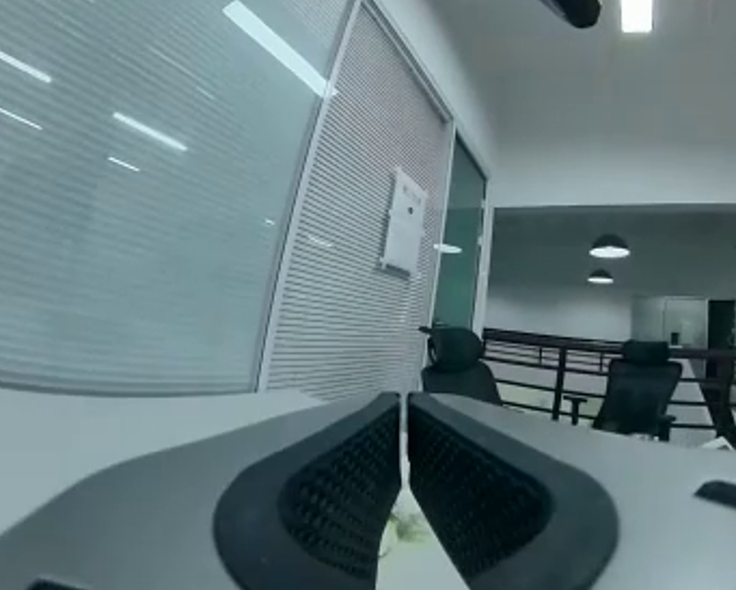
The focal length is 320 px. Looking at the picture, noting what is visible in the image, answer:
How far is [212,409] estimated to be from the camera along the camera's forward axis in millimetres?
760

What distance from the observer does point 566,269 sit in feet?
15.099

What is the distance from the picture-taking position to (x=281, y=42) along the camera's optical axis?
850 millimetres

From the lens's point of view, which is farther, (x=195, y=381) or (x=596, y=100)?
(x=596, y=100)

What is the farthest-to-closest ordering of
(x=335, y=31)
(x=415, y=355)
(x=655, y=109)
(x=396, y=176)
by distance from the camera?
(x=655, y=109) → (x=415, y=355) → (x=396, y=176) → (x=335, y=31)

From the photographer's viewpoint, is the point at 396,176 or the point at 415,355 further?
the point at 415,355

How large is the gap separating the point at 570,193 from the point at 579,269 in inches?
97.70

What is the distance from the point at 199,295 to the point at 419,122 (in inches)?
56.86

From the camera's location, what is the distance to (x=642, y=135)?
2.206 m

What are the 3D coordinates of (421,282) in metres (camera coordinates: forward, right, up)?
(1.815, 0.302, 0.070)

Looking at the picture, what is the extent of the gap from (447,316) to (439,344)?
120.3 cm

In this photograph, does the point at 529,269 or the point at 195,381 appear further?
the point at 529,269

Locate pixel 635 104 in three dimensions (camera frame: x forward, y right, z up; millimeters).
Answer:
(2209, 2605, 1780)

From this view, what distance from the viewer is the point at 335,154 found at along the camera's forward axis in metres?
1.135

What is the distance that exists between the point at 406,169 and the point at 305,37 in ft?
2.662

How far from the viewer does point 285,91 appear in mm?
911

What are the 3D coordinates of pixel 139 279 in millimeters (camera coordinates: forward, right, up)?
(682, -525, 20)

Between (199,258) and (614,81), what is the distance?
3798 millimetres

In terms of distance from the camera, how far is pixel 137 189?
639 millimetres

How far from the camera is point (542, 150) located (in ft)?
8.852

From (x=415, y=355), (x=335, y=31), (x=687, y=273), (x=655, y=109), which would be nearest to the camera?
(x=335, y=31)

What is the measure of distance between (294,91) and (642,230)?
5094mm

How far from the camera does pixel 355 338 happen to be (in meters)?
1.373
